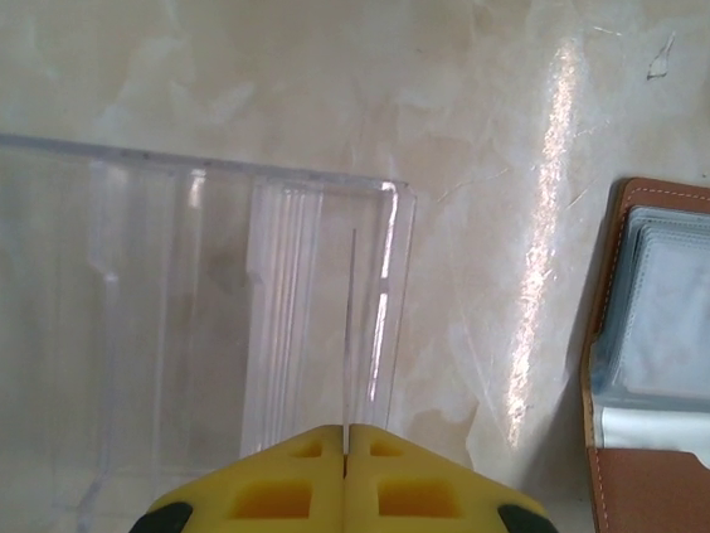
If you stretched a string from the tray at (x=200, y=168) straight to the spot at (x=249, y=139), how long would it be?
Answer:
0.7 inches
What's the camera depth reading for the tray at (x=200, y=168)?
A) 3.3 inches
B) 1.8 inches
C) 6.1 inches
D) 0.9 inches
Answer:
C
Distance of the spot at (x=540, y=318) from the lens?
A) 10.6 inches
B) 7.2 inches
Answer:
B
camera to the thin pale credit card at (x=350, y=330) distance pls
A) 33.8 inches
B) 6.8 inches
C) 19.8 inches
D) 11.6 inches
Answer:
B
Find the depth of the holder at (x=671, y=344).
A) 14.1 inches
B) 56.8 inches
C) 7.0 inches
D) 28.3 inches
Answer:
C
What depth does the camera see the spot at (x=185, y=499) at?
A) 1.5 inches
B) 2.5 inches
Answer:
B
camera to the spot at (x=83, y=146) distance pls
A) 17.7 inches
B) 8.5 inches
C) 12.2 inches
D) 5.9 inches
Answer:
D
